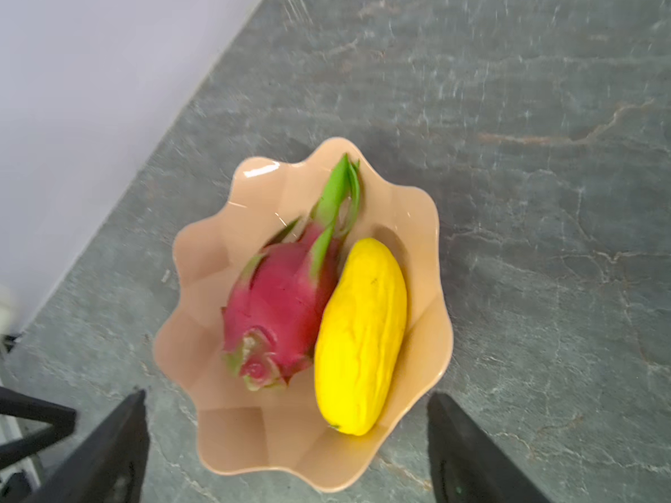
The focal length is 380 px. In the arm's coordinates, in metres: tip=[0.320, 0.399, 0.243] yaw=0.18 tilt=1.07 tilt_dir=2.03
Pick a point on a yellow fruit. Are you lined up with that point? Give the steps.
Yellow fruit: at (359, 336)
Going straight down, the gripper lands at: (423, 431)
Error right in the image ≈ -0.019 m
Error up in the image ≈ 0.049 m
Image right, in the arm's axes = (cos(yaw), sin(yaw)) = (cos(0.18), sin(0.18)) = (0.984, 0.179)
Image up, in the arm's axes = (-sin(yaw), cos(yaw)) = (-0.179, 0.984)
Move = error right · image right + error up · image up = -0.019 · (0.984, 0.179) + 0.049 · (-0.179, 0.984) = (-0.027, 0.045) m
Target = tip + move = (0.320, 0.399) + (-0.027, 0.045) = (0.293, 0.444) m
Length of the move = √((-0.027)² + 0.045²) = 0.052 m
Lined up (within 0.02 m)? 0.052 ≥ 0.02, so no
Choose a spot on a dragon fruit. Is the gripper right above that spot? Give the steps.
Dragon fruit: at (280, 306)
Going straight down, the gripper lands at: (423, 431)
Error right in the image ≈ -0.073 m
Error up in the image ≈ 0.073 m
Image right, in the arm's axes = (cos(yaw), sin(yaw)) = (cos(0.18), sin(0.18)) = (0.984, 0.179)
Image up, in the arm's axes = (-sin(yaw), cos(yaw)) = (-0.179, 0.984)
Move = error right · image right + error up · image up = -0.073 · (0.984, 0.179) + 0.073 · (-0.179, 0.984) = (-0.085, 0.059) m
Target = tip + move = (0.320, 0.399) + (-0.085, 0.059) = (0.235, 0.458) m
Length of the move = √((-0.085)² + 0.059²) = 0.103 m
Lined up (within 0.02 m)? 0.103 ≥ 0.02, so no
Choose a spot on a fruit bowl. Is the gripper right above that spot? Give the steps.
Fruit bowl: at (253, 436)
Going straight down, the gripper lands at: (423, 431)
Error right in the image ≈ -0.115 m
Error up in the image ≈ -0.001 m
Image right, in the arm's axes = (cos(yaw), sin(yaw)) = (cos(0.18), sin(0.18)) = (0.984, 0.179)
Image up, in the arm's axes = (-sin(yaw), cos(yaw)) = (-0.179, 0.984)
Move = error right · image right + error up · image up = -0.115 · (0.984, 0.179) + (-0.001) · (-0.179, 0.984) = (-0.113, -0.022) m
Target = tip + move = (0.320, 0.399) + (-0.113, -0.022) = (0.207, 0.377) m
Length of the move = √((-0.113)² + (-0.022)²) = 0.115 m
Lined up (within 0.02 m)? 0.115 ≥ 0.02, so no
